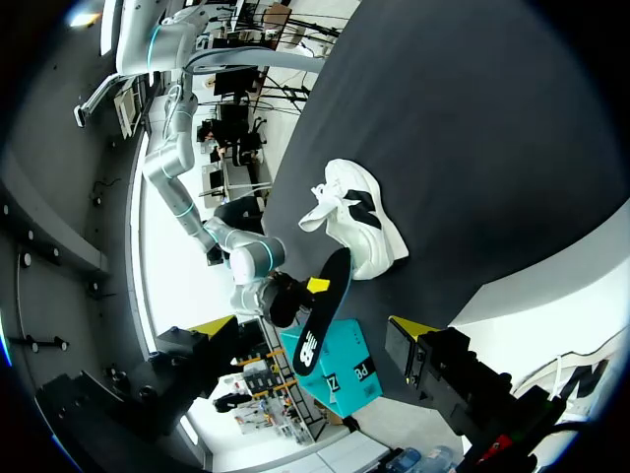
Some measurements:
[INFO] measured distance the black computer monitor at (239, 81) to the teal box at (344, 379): 154 cm.
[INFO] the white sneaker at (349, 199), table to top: 14 cm.
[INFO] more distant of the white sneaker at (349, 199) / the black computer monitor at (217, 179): The black computer monitor.
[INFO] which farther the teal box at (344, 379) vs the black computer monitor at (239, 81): The black computer monitor.
